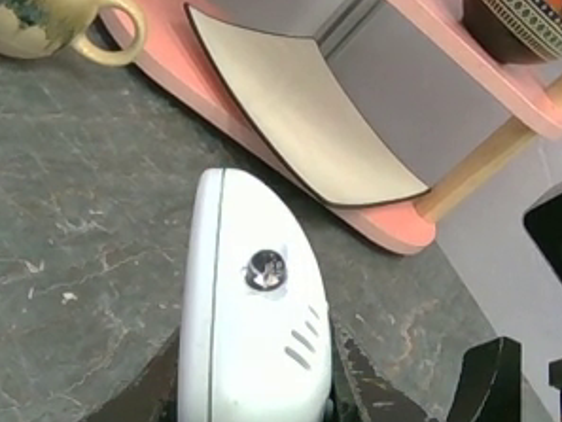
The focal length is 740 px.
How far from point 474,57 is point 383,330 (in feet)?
0.754

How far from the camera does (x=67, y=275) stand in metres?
0.415

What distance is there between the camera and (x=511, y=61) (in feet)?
2.006

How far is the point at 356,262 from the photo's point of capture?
0.659 metres

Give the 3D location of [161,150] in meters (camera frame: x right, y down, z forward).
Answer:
(-0.090, -0.045, 0.565)

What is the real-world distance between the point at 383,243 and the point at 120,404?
59.2 cm

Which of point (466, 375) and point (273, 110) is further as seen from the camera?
point (273, 110)

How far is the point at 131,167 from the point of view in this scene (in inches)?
20.66

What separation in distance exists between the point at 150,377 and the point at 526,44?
0.534 m

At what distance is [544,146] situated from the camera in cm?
78.8

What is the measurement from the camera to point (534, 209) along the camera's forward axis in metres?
0.269

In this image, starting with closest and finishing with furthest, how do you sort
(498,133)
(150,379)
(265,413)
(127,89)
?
(265,413) < (150,379) < (127,89) < (498,133)

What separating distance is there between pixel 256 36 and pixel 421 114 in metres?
0.262

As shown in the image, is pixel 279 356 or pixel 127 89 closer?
pixel 279 356

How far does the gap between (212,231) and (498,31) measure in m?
0.534

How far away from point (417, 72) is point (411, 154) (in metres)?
0.097

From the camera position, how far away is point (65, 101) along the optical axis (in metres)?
0.521

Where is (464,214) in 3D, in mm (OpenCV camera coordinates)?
(205, 5, 831)

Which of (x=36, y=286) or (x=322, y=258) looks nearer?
(x=36, y=286)

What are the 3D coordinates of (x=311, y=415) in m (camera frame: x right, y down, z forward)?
(0.004, 0.026, 0.094)

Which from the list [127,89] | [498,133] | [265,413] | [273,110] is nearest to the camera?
[265,413]

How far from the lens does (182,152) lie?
582 mm

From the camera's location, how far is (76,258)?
0.430m
